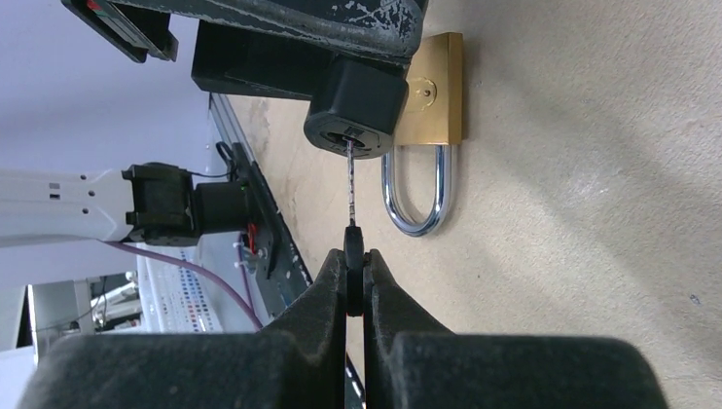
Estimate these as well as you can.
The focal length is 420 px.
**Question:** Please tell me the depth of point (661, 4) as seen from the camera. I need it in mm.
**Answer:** 126 mm

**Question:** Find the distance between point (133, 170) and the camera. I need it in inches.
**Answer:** 17.1 in

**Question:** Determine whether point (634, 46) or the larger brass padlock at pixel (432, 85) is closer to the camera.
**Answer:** point (634, 46)

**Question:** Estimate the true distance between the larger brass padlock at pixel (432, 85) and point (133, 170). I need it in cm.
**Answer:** 35.8 cm

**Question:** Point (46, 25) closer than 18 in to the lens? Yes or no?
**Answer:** no

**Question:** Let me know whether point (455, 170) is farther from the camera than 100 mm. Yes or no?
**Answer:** yes

